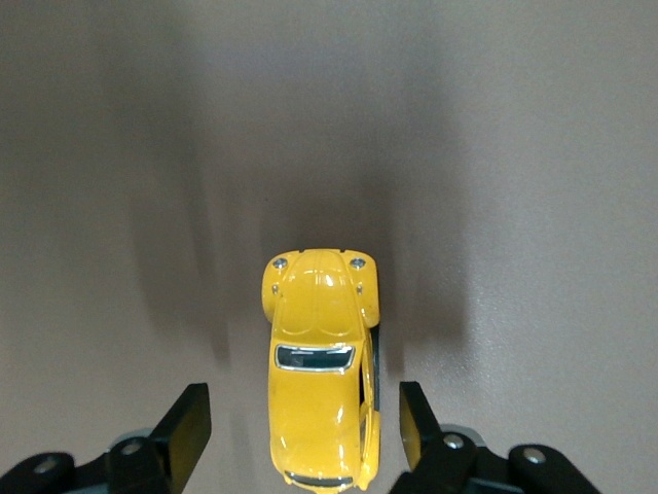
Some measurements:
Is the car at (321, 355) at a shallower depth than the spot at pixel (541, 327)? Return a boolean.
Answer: True
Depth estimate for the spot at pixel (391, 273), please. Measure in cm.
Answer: 16.5
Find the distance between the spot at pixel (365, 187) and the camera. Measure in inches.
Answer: 6.4
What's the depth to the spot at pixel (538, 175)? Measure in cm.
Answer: 15.1
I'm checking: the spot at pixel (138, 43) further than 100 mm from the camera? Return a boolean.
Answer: True
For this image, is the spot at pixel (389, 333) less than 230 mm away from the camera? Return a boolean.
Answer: True
